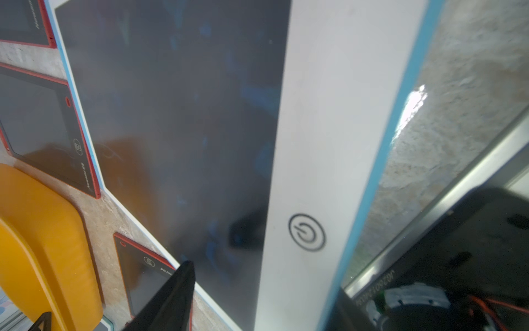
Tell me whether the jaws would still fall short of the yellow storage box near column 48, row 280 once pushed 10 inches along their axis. No.
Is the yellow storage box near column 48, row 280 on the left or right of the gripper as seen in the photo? Left.
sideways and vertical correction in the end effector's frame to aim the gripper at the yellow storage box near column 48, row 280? Left: 12.9 inches, down: 7.8 inches.
